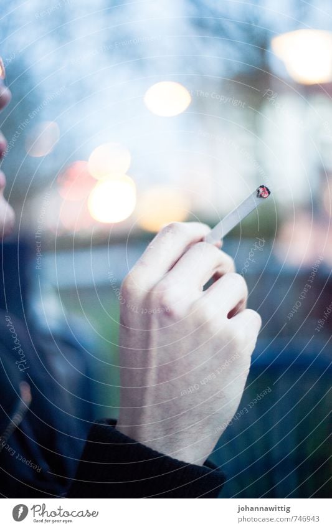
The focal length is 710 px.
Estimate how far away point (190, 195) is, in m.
0.416
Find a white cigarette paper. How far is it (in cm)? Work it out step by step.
Position in the image: (238, 214)
Edges: (206, 242), (268, 188)
Apparent size = sqrt((268 - 206)^2 + (242 - 188)^2) = 82 px
True size ≈ 4.8 cm
Distance = focal length * true size / apparent size = 710 * 4.8 / 82 = 41.6 cm
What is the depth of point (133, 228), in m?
0.413
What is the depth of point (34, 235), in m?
0.409
